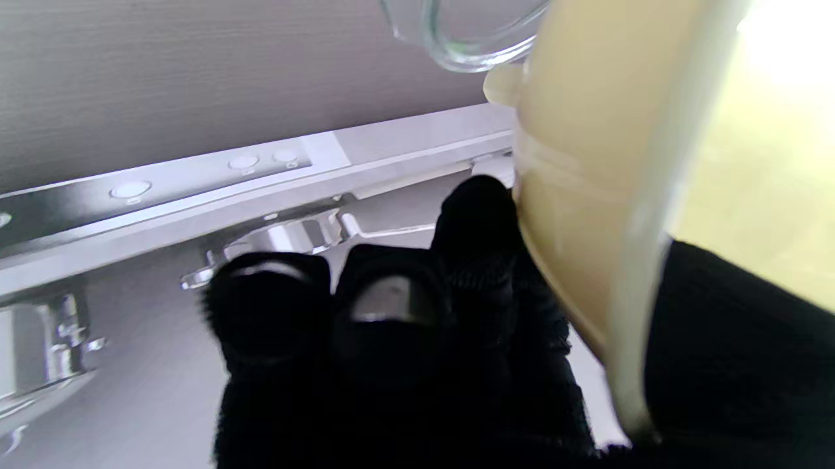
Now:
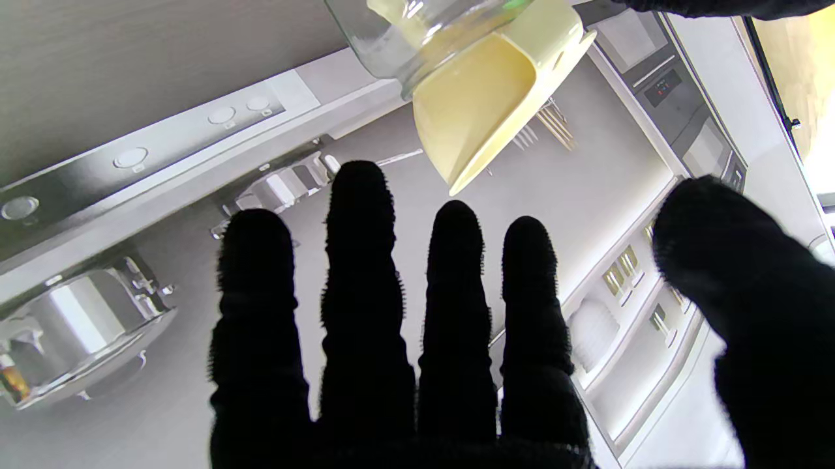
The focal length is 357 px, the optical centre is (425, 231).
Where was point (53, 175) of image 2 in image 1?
[40, 195]
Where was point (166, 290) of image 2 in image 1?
[93, 345]
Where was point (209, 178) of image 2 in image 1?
[204, 220]
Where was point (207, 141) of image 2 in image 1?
[218, 183]
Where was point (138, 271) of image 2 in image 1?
[74, 313]
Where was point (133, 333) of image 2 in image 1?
[23, 398]
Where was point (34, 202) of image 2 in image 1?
[5, 218]
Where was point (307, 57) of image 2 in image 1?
[350, 122]
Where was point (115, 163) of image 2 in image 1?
[111, 193]
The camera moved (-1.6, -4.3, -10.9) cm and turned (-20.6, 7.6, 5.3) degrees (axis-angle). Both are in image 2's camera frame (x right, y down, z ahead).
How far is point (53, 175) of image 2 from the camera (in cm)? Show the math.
Match in image 1: (40, 195)
Lens distortion: too large to triangulate
Depth by eye ≈ 34.9 cm
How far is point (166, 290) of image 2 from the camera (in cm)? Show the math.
Match in image 1: (93, 345)
Lens distortion: small
Corrected for the turn = (93, 345) rotated by (20.6, -7.6, -5.3) degrees = (28, 254)
Disparity in x = 28 - 166 = -138 px
Pixels from centre = 28 - 425 = -397 px
Depth = (focal length × move right - pixels from centre × move ahead) / disparity = (357 × (-1.6) - (-397) × (-10.9)) / (-138) = (-571.2 - 4327.3) / (-138) = -4898.5 / (-138) = 35.5 cm
